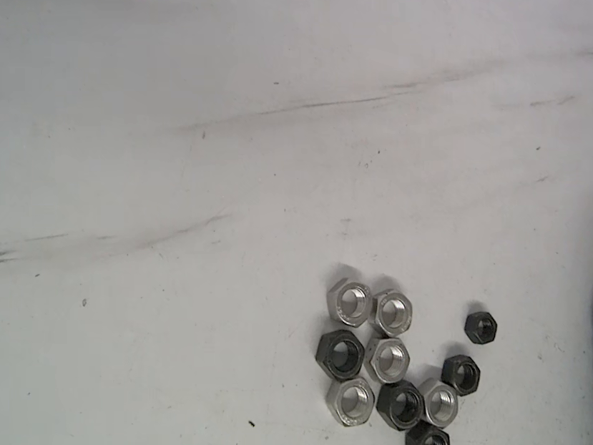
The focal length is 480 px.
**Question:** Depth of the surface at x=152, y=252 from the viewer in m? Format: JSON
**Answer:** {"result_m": 0.244}

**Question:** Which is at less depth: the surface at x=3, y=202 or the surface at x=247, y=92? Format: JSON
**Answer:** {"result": "surface at x=3, y=202"}

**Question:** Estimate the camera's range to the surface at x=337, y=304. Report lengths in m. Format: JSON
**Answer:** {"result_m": 0.271}

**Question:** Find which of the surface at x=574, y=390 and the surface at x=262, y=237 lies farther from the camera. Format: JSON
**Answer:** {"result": "surface at x=574, y=390"}

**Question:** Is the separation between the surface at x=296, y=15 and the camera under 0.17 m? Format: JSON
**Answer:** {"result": false}

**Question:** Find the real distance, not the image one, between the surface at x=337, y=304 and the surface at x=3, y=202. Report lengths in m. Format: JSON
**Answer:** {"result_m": 0.173}

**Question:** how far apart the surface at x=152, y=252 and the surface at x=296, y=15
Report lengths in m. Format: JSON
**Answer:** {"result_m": 0.156}

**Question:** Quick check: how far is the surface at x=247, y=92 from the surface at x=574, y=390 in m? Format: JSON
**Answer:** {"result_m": 0.295}

